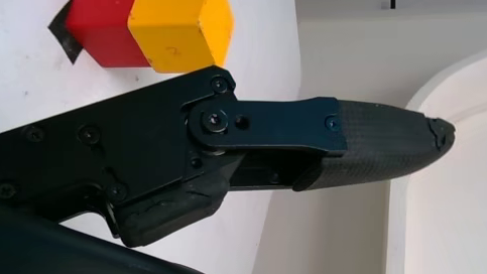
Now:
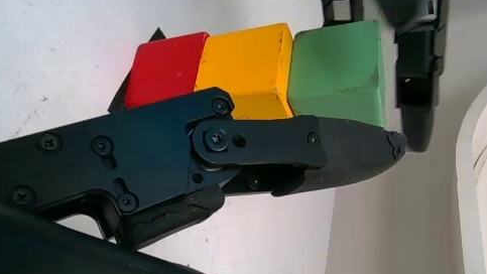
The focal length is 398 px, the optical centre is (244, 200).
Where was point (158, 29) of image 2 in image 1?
out of view
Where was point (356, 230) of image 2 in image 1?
[299, 203]
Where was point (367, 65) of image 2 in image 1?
moved
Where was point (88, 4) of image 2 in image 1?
out of view
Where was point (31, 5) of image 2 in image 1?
out of view
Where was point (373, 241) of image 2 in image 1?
[313, 214]
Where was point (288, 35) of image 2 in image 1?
out of view
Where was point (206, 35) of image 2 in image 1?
out of view
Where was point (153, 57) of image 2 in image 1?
out of view
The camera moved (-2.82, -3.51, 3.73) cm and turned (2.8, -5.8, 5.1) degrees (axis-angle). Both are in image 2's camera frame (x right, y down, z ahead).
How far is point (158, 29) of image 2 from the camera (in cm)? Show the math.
In image 1: out of view, so can't triangulate
Depth by eye ≈ 27.5 cm
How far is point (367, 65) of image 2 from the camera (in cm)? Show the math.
In image 1: it moved, so can't triangulate
Depth by eye ≈ 20.8 cm
